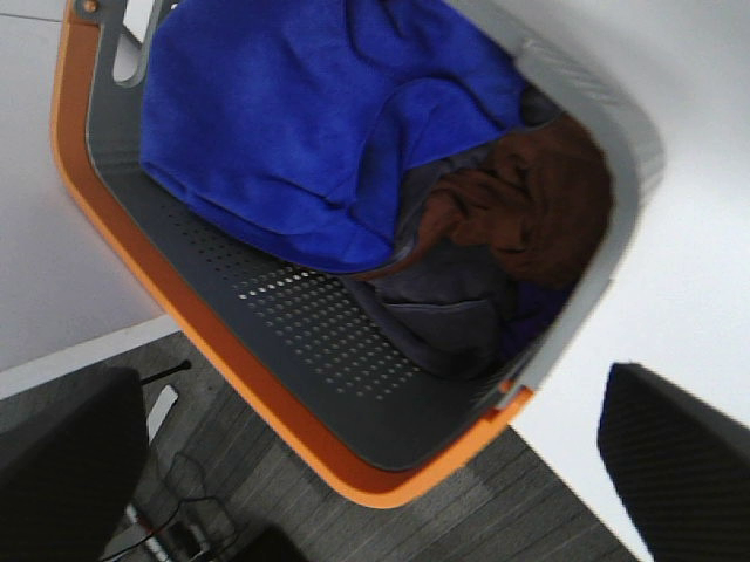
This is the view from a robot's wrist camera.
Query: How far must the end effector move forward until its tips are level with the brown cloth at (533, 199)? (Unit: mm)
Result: I'd say 276 mm.
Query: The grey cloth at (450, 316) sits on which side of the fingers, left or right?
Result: Should be right.
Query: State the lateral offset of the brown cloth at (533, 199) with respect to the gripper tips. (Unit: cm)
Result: 11.3 cm to the right to line up with the brown cloth at (533, 199).
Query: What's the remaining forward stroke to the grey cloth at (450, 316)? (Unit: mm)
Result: Looks like 262 mm.
